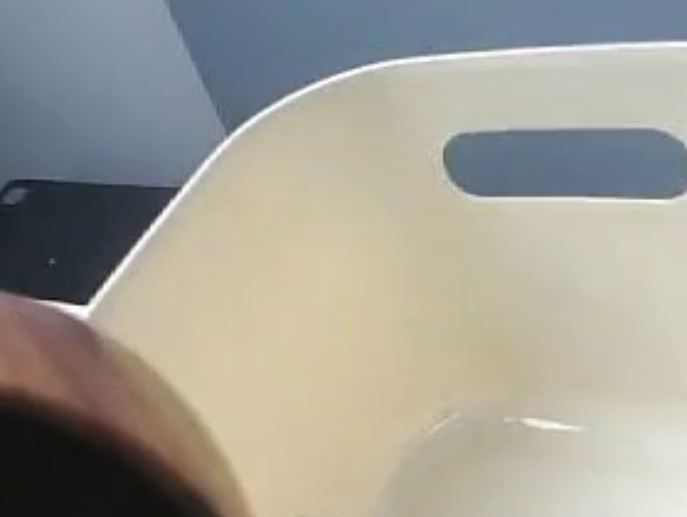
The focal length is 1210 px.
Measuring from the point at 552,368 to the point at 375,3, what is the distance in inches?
17.13

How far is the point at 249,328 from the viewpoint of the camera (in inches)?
14.64

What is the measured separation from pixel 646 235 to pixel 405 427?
0.377 ft

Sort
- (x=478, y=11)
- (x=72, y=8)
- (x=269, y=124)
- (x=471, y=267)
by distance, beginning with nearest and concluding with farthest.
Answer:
(x=269, y=124) < (x=471, y=267) < (x=478, y=11) < (x=72, y=8)

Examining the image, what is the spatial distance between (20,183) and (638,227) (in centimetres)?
88.3

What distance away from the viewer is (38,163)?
1.26 meters

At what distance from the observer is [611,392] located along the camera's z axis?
0.42 meters

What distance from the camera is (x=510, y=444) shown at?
43.3 cm

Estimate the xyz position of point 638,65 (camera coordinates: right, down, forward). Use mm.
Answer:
(81, -53, 343)

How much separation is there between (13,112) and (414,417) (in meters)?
0.89

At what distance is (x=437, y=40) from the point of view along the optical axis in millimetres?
798

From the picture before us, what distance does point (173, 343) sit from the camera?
343 millimetres

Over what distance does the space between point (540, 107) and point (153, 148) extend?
2.634 feet

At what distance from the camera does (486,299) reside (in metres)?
0.42

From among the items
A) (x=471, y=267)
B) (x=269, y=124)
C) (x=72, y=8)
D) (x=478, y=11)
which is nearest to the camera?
(x=269, y=124)

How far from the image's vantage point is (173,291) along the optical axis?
344 mm

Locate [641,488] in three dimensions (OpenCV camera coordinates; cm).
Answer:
(9.7, 7.5, 40.3)

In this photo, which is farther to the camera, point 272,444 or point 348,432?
point 348,432

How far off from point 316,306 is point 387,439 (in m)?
0.06

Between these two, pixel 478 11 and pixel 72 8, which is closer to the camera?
pixel 478 11

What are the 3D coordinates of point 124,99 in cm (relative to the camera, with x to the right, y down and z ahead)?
(-20.1, -14.6, 110.5)

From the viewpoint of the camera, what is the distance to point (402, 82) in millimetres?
380
